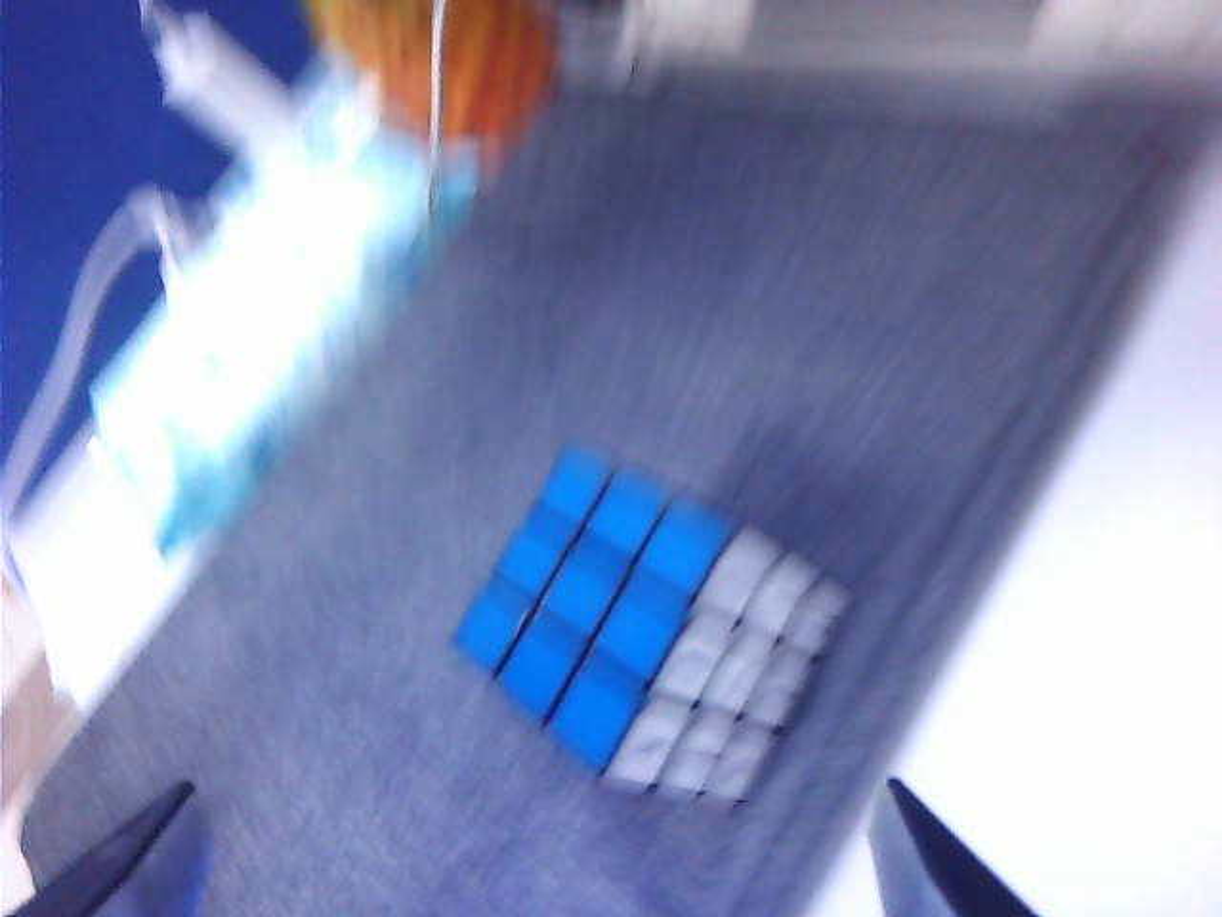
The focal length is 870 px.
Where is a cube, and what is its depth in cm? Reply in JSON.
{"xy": [596, 711], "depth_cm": 17.5}
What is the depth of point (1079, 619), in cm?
20.7
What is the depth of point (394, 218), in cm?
39.6
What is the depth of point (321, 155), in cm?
45.8
